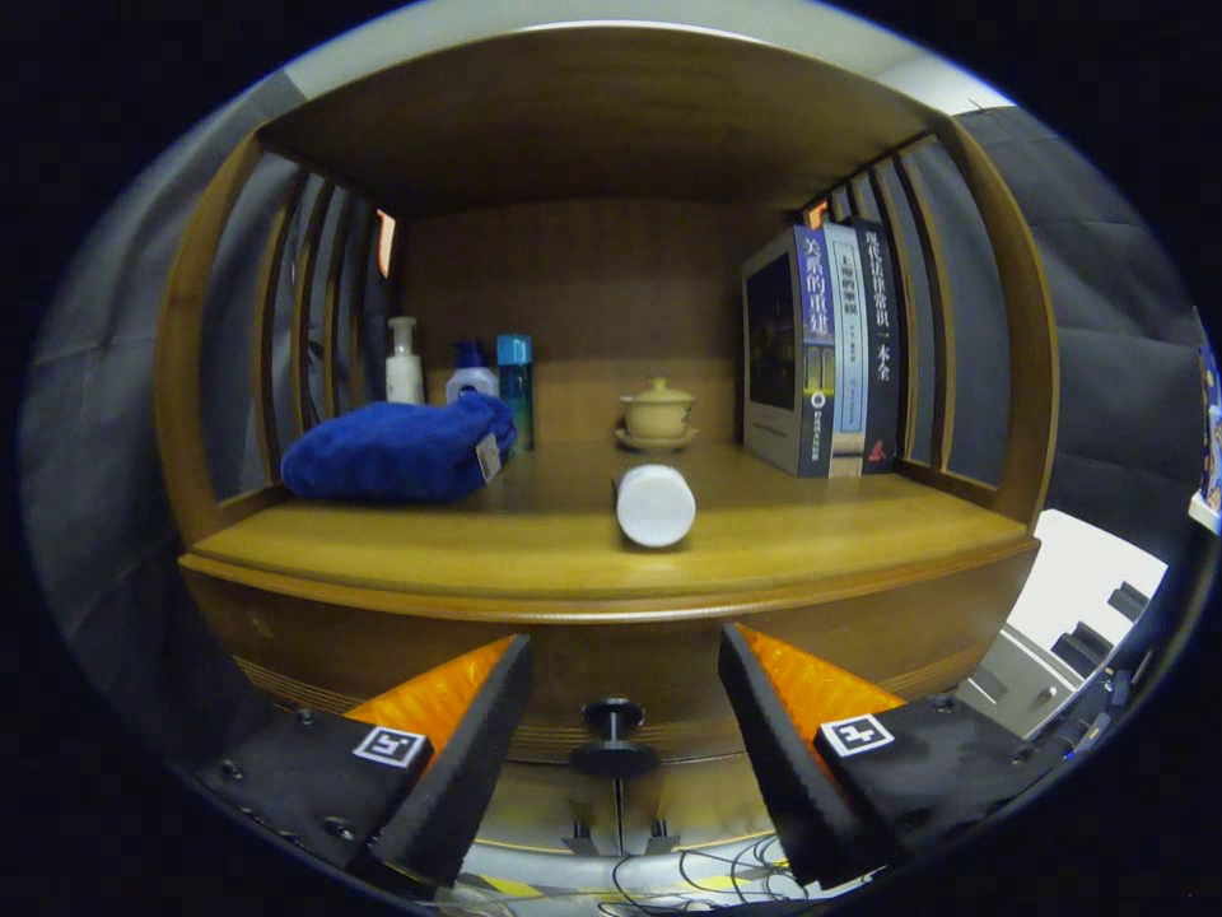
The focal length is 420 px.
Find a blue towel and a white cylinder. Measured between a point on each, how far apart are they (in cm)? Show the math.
Blue towel: pixel (386, 454), depth ~ 26.3 cm
White cylinder: pixel (652, 488), depth ~ 19.8 cm
Offset across the image ~ 18.3 cm
Depth offset = 26.3 - 19.8 = 6.5 cm
Straight-line distance = sqrt(offset across the image**2 + depth offset**2) = sqrt(18.3**2 + 6.5**2) = 19.4 cm
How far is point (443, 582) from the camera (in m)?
0.171
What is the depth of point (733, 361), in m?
0.509
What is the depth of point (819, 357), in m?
0.302
